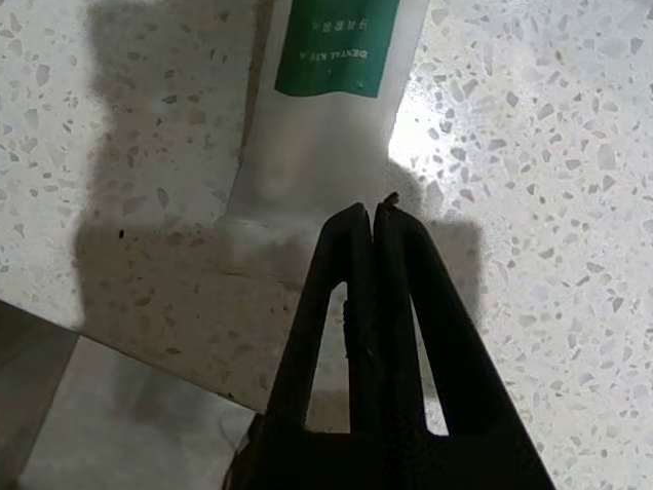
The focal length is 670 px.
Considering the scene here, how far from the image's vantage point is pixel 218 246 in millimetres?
194

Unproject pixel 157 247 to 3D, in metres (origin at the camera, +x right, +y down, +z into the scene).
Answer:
(-0.049, 0.001, 0.194)

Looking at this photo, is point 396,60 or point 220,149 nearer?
point 396,60

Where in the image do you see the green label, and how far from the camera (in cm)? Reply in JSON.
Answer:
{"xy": [340, 37], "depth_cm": 15.8}

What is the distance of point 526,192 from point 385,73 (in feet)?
0.186

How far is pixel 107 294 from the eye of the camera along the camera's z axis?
19.7cm

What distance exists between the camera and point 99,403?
104.5cm

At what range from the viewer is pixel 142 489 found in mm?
1107

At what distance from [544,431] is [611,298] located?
0.046 meters

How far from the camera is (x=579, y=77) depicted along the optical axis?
187mm

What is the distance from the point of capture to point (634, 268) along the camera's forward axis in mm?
196

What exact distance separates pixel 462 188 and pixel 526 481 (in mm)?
123

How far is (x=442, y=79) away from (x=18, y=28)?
0.384 ft

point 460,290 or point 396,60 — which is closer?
point 396,60

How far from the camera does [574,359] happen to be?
7.92 inches

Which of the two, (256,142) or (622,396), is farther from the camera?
(622,396)

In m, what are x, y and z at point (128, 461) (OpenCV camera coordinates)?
(-0.325, 0.357, 1.087)

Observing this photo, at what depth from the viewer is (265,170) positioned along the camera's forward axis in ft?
0.585
